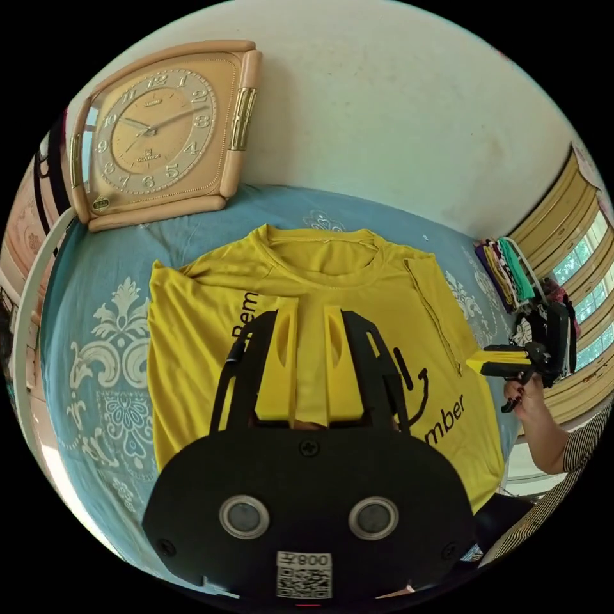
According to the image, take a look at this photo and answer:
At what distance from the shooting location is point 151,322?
207 millimetres

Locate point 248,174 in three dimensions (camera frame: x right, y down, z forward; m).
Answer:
(-0.171, -0.390, 0.409)

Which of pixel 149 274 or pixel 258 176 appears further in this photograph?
pixel 258 176

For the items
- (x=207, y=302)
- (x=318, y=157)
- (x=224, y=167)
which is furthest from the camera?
(x=318, y=157)

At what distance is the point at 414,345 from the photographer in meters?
0.338

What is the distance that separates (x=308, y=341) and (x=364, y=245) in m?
0.288

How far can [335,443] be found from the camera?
48mm

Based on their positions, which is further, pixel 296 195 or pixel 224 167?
pixel 296 195

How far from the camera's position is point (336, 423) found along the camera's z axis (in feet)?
0.202

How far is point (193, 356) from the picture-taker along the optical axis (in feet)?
0.670

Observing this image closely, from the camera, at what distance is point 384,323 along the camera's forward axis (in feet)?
1.109

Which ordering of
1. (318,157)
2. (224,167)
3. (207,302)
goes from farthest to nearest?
(318,157) → (224,167) → (207,302)

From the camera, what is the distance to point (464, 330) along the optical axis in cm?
40.8

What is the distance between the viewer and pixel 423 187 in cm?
55.8

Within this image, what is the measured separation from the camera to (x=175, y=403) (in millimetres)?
174

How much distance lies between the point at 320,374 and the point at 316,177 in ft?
1.840

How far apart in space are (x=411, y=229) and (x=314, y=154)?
435 millimetres

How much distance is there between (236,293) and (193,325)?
79 millimetres

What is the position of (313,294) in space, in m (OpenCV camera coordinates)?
(0.009, -0.030, 0.314)

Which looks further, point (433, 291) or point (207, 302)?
point (433, 291)

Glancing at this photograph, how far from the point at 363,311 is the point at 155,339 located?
35.1 centimetres

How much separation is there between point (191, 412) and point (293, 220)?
426mm

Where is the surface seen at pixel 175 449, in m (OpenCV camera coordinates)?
(-0.168, 0.174, 0.147)
